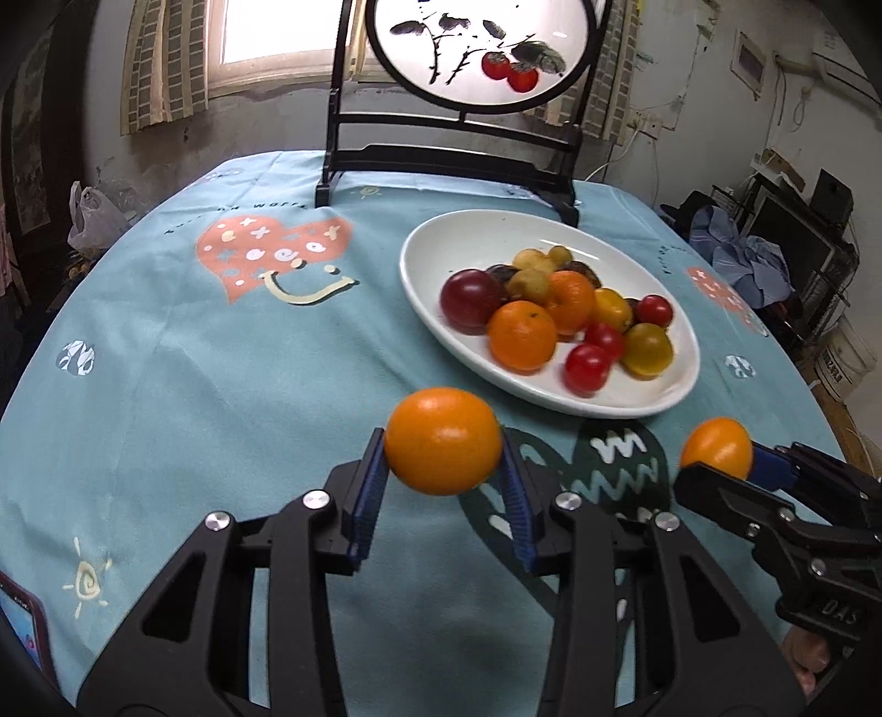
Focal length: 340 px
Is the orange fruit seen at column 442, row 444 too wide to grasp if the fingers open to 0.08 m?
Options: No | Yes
No
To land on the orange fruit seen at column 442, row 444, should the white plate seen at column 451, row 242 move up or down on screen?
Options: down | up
down
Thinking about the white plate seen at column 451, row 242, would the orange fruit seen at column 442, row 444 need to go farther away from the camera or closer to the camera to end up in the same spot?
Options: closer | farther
farther
